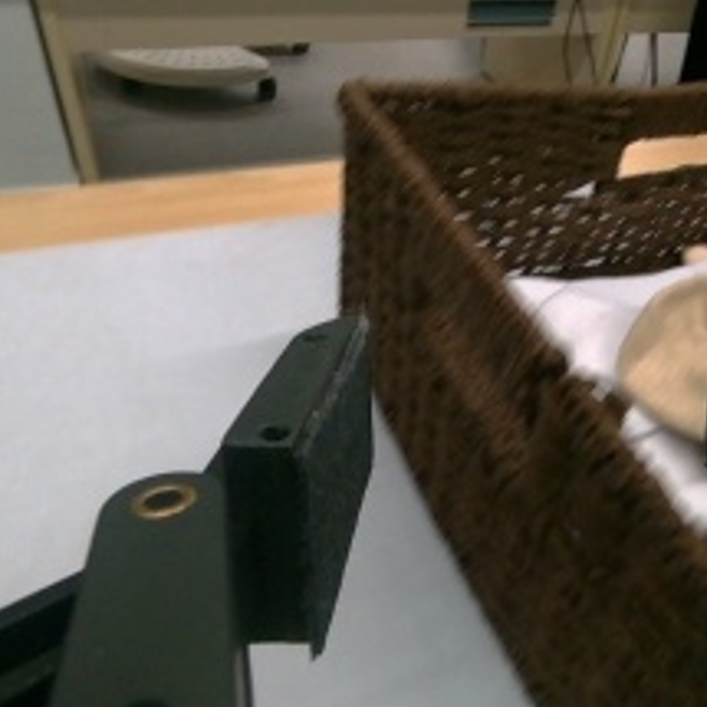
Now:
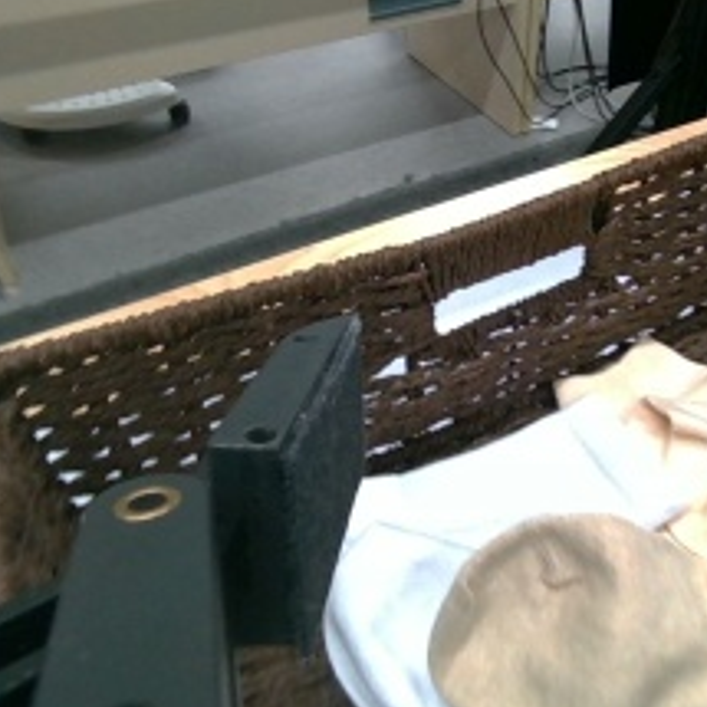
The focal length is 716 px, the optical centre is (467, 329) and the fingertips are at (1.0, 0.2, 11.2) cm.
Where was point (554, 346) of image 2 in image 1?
[693, 214]
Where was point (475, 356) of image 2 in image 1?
[639, 201]
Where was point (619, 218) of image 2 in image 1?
out of view
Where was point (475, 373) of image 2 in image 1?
[638, 213]
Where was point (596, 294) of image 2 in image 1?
out of view
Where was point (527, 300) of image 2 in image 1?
[682, 170]
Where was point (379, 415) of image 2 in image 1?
[564, 228]
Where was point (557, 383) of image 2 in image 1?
[685, 247]
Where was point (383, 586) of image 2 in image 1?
[577, 323]
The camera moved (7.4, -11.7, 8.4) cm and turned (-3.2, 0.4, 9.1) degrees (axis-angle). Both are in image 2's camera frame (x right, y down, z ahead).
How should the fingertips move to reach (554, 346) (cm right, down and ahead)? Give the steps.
Same point in image 1: (693, 214)
Lens distortion: small
Corrected for the turn = (693, 214) rotated by (3.2, -0.4, -9.1) degrees = (666, 139)
Shift in y = 139 - 346 = -207 px
Pixels from centre = 139 - 329 = -190 px
Depth = (focal length × move down - pixels from centre × move ahead) / shift = (716 × (-11.7) - (-190) × 8.4) / (-207) = (-8377.2 - (-1596)) / (-207) = -6781.2 / (-207) = 32.8 cm
Right of the camera = (x - centre x) × depth / focal length = (554 - 467) × 32.8 / 716 = 4.0 cm
Down from the camera = (y - centre y) × depth / focal length = (346 - 329) × 32.8 / 716 = 0.8 cm
Offset = (right, down, depth) - fingertips = (4.0, 0.8, 32.8) - (1.0, 0.2, 11.2) = (3.0, 0.6, 21.6) cm
Between the fingers? no
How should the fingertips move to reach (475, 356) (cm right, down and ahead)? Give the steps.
Same point in image 1: (639, 201)
Lens distortion: small
Corrected for the turn = (639, 201) rotated by (3.2, -0.4, -9.1) degrees = (610, 134)
Shift in y = 134 - 356 = -222 px
Pixels from centre = 134 - 329 = -195 px
Depth = (focal length × move down - pixels from centre × move ahead) / shift = (716 × (-11.7) - (-195) × 8.4) / (-222) = (-8377.2 - (-1638)) / (-222) = -6739.2 / (-222) = 30.4 cm
Right of the camera = (x - centre x) × depth / focal length = (475 - 467) × 30.4 / 716 = 0.3 cm
Down from the camera = (y - centre y) × depth / focal length = (356 - 329) × 30.4 / 716 = 1.1 cm
Offset = (right, down, depth) - fingertips = (0.3, 1.1, 30.4) - (1.0, 0.2, 11.2) = (-0.7, 0.9, 19.2) cm
Between the fingers? no
